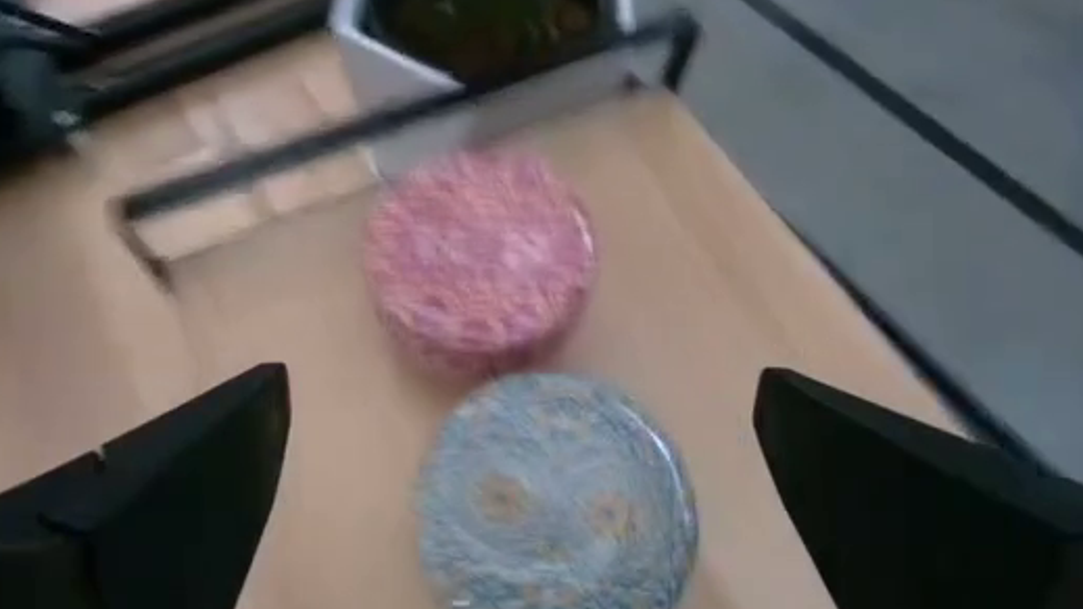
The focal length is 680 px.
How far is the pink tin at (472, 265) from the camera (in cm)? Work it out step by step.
Physical size ≈ 6.0 cm
Edge pixels: (377, 301), (590, 221)
Size in the image = sqrt((590 - 377)^2 + (301 - 221)^2) = 228 px
Depth = focal length * physical size / size in the image = 680 * 6.0 / 228 = 17.9 cm
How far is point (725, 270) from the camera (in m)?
0.22
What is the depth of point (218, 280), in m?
0.21
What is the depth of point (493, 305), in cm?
16.5
